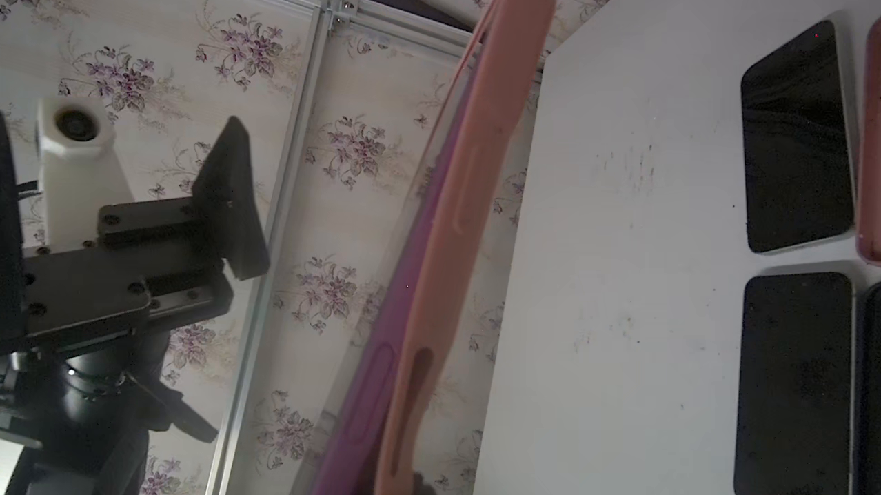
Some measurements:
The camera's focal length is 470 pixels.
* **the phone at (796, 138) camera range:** 32.7 cm
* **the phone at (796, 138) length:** 14.5 cm
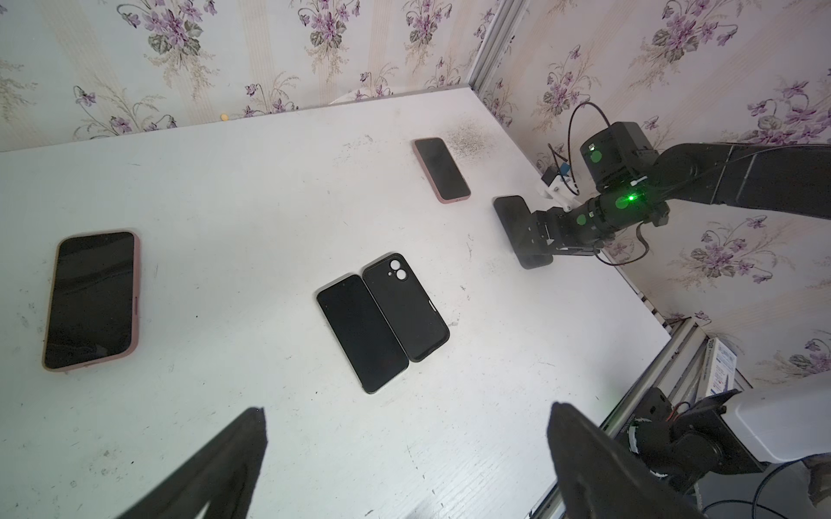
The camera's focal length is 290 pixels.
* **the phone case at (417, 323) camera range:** 43.2 cm
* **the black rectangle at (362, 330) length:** 14.5 cm
